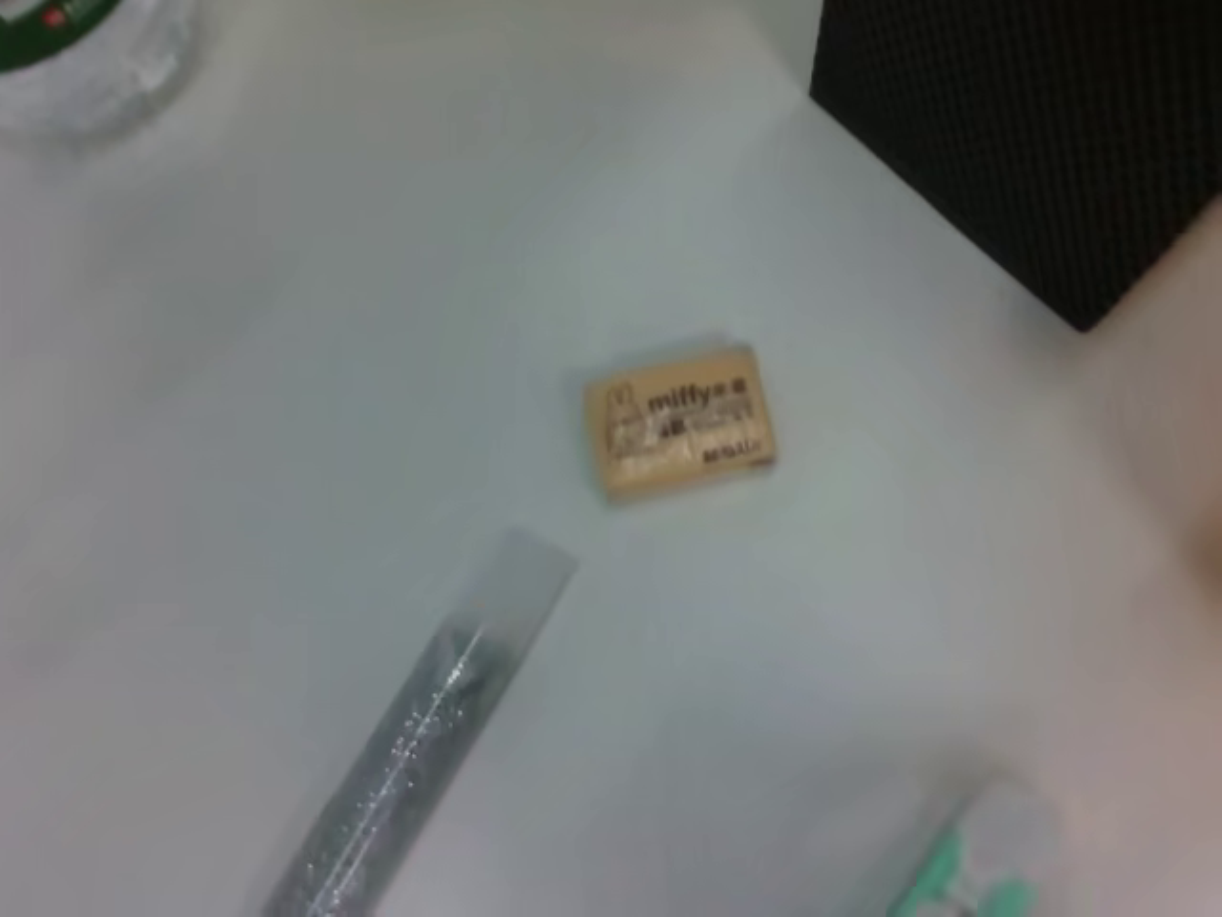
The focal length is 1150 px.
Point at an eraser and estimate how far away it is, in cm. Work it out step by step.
Position in the image: (682, 421)
Opposite edges: (591, 444), (765, 401)
Span in the image = sqrt((765 - 591)^2 + (444 - 401)^2) = 179 px
Actual span: about 3.1 cm
Depth = focal length * actual span / span in the image = 1150 * 3.1 / 179 = 19.9 cm
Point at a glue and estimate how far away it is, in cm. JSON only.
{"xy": [413, 746], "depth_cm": 19.8}
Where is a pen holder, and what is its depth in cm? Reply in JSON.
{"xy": [1032, 115], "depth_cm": 17.6}
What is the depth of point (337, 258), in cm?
23.0
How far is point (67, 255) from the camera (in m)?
0.236
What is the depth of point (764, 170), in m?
0.227
